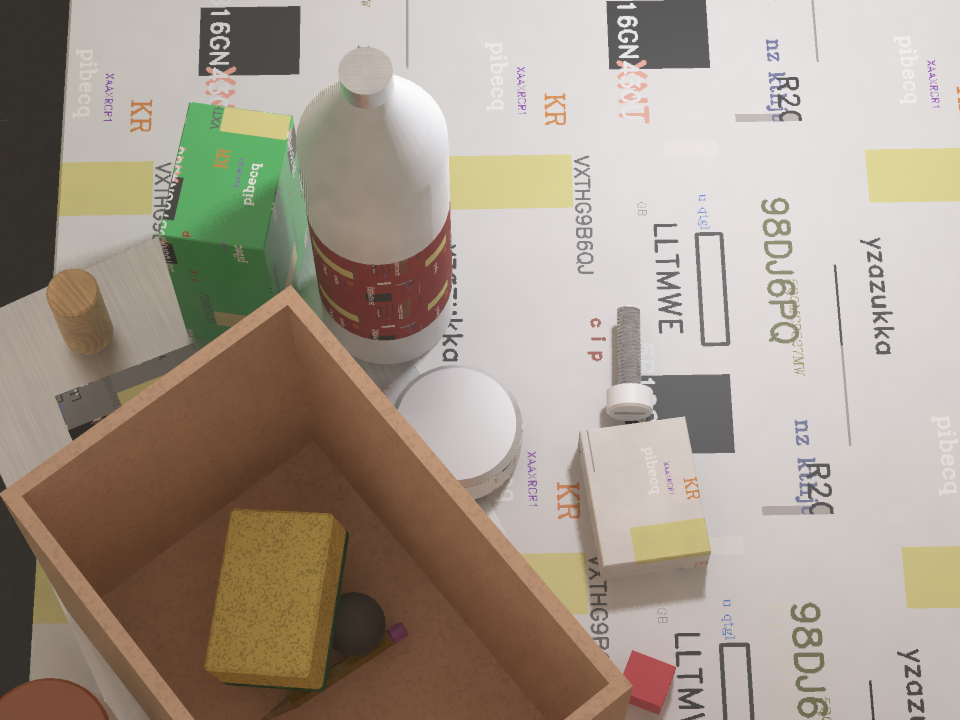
Operator: Report the depth value at the box near 643,498.
A) 0.83 meters
B) 0.47 meters
C) 0.27 meters
D) 1.47 meters
Robot: D) 1.47 meters
Operator: Report the depth value at the point at 539,464.
A) 0.46 meters
B) 1.51 meters
C) 0.26 meters
D) 0.84 meters
Robot: B) 1.51 meters
Operator: Report the depth value at the cylinder near 80,311.
A) 1.48 meters
B) 2.79 meters
Robot: A) 1.48 meters
Operator: Report the depth value at the point at 178,691.
A) 1.45 meters
B) 2.24 meters
Robot: A) 1.45 meters
